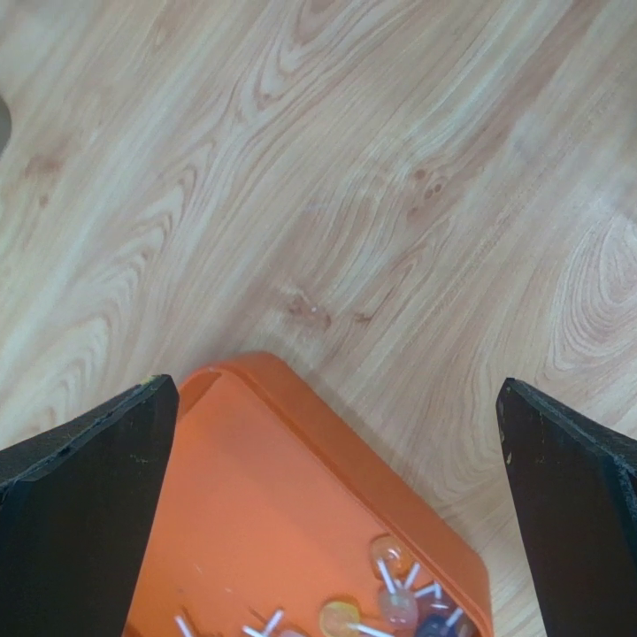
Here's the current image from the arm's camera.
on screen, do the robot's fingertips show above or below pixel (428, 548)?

The robot's fingertips appear above pixel (428, 548) in the picture.

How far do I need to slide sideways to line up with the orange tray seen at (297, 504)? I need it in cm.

About 2.3 centimeters to the left, I think.

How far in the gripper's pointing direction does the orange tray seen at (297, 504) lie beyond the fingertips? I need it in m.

That'd be 0.044 meters.

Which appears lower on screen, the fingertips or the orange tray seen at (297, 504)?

The orange tray seen at (297, 504) is lower in the photo.

